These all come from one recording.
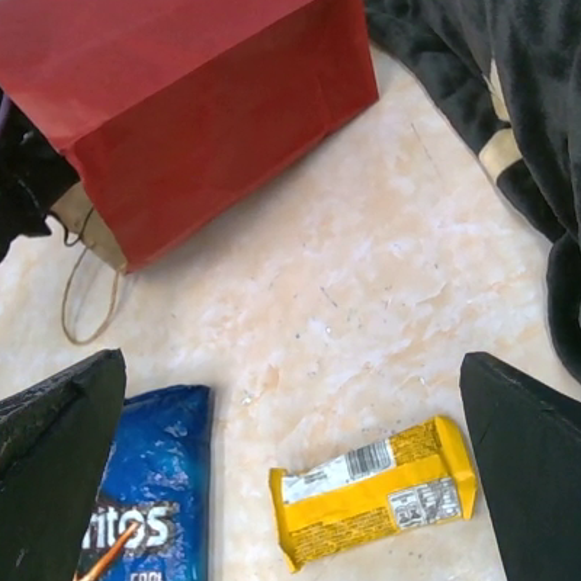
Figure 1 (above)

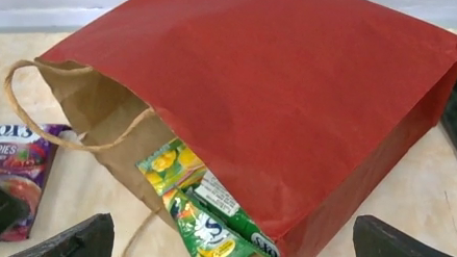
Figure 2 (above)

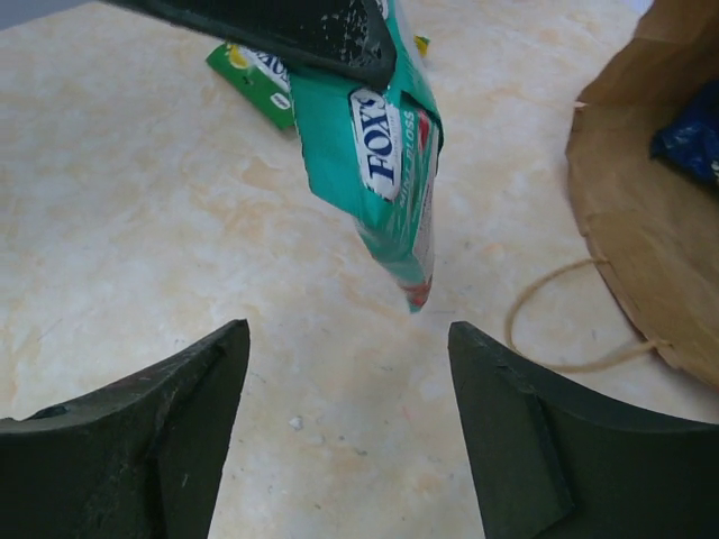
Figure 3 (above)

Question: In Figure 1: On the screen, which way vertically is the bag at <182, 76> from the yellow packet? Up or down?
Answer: up

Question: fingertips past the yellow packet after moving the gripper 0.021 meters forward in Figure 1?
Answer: No

